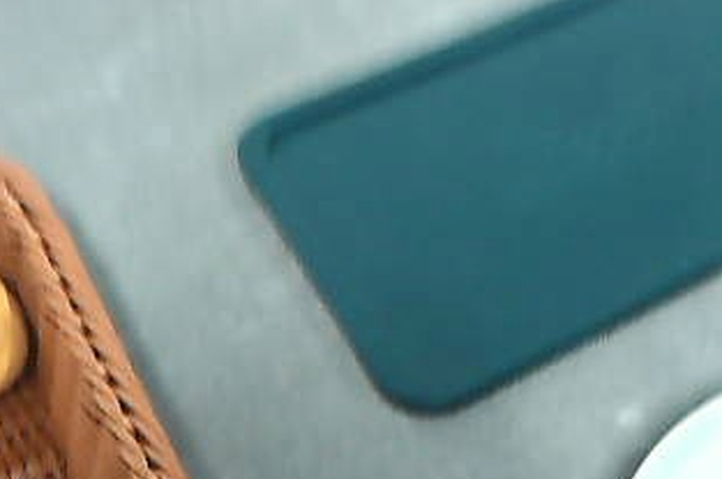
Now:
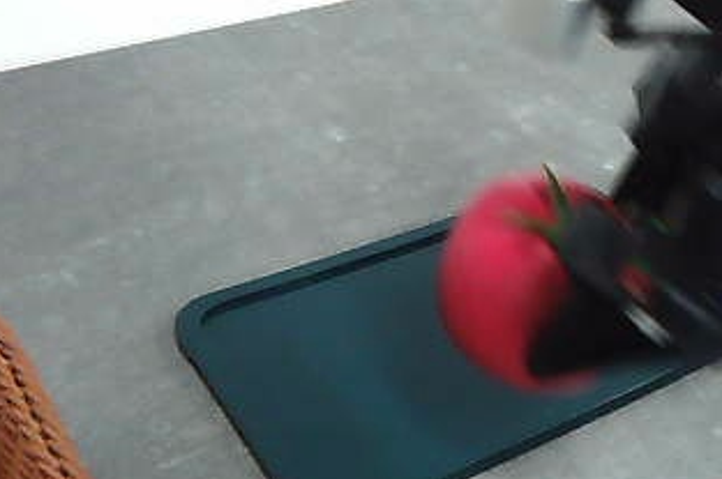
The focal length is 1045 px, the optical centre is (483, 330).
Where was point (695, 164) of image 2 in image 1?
moved
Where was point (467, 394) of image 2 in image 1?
[583, 238]
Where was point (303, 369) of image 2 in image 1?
[389, 208]
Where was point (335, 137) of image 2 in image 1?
out of view
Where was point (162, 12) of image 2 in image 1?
out of view
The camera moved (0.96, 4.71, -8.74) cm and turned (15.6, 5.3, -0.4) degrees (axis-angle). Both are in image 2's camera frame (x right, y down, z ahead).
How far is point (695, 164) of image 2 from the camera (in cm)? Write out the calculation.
In image 1: it moved, so can't triangulate
Estimated depth ≈ 36.4 cm
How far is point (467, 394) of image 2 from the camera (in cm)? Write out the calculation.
In image 1: (583, 238)
Lens distortion: small
With the camera's turn undone = (583, 238) rotated by (-15.6, -5.3, 0.4) degrees = (486, 525)
Shift in y = 525 - 394 = 131 px
Pixels from centre = 525 - 330 = 195 px
Depth = (focal length * move down - pixels from centre * move ahead) / shift = (1045 * 4.71 - 195 * (-8.74)) / 131 = (4921.95 - (-1704.3)) / 131 = 6626.25 / 131 = 50.6 cm
